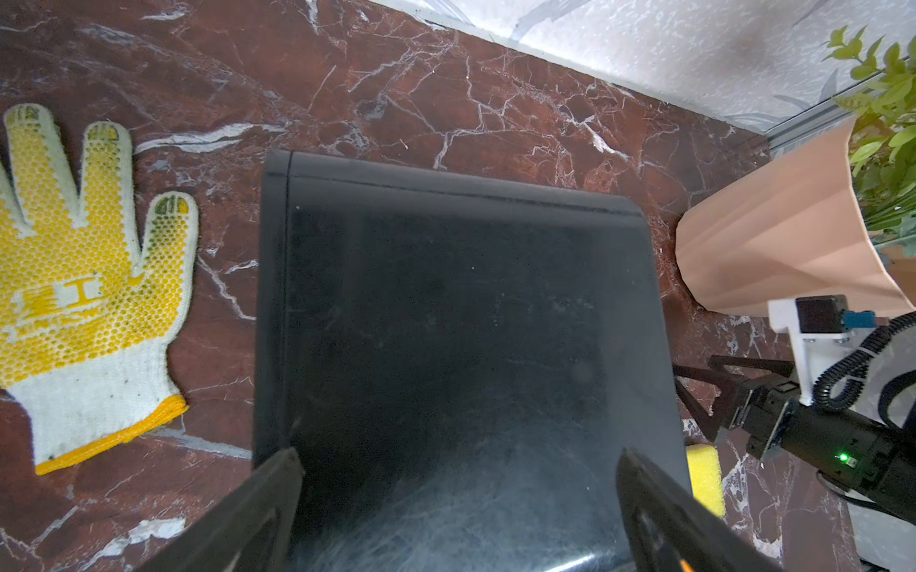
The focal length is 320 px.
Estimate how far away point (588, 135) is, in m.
0.443
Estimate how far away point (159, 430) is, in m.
0.229
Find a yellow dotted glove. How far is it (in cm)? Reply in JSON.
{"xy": [93, 299], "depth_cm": 22.4}
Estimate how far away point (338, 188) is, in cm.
11.9
